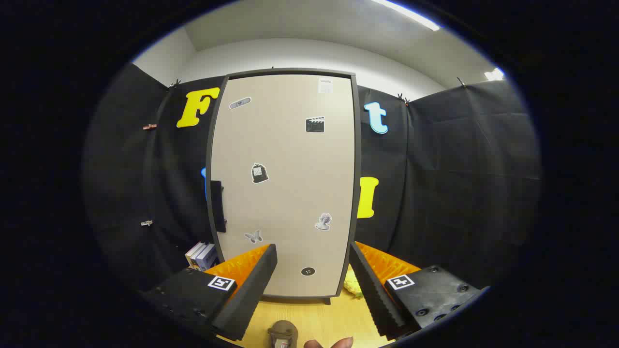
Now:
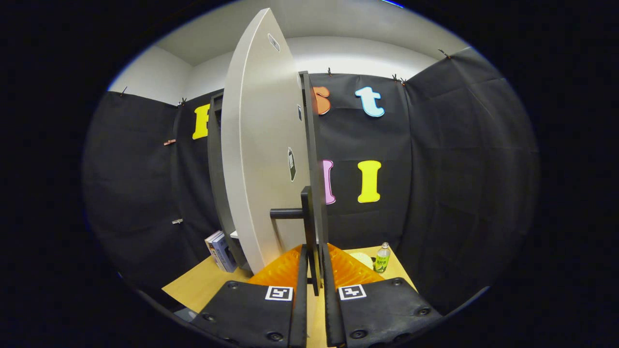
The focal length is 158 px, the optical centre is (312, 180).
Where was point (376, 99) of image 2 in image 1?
[382, 116]
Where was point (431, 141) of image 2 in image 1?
[426, 163]
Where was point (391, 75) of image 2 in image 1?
[397, 94]
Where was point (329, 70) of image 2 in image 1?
hidden
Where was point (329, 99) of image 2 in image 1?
hidden
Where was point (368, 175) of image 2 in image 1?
[366, 191]
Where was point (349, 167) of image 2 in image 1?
hidden
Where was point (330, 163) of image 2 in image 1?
hidden
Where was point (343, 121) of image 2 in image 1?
hidden
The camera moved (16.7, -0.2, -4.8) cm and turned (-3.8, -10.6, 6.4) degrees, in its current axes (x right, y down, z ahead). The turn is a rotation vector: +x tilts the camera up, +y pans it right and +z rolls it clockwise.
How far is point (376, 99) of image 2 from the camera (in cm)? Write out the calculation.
Same point in image 1: (382, 116)
Lens distortion: too large to triangulate
Estimated depth ≈ 90.7 cm
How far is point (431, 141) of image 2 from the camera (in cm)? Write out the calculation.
Same point in image 1: (426, 163)
Lens distortion: too large to triangulate
Estimated depth ≈ 78.0 cm
